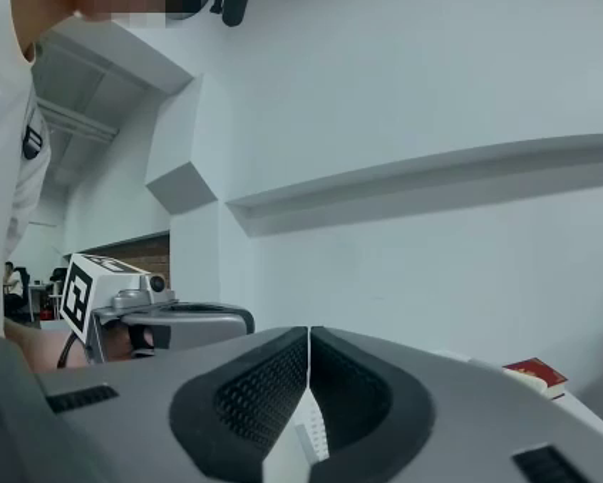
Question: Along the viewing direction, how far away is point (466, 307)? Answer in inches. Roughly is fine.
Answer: 24 inches

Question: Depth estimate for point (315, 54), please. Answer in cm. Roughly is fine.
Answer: 78 centimeters

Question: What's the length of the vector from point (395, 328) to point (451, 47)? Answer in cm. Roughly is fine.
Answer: 112 centimeters

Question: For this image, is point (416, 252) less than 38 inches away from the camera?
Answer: yes

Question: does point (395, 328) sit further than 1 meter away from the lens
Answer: no

